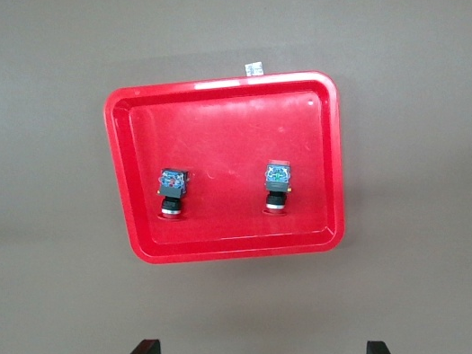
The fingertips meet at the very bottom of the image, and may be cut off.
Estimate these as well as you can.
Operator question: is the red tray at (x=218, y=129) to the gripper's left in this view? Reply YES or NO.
YES
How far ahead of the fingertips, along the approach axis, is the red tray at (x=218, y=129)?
0.374 meters
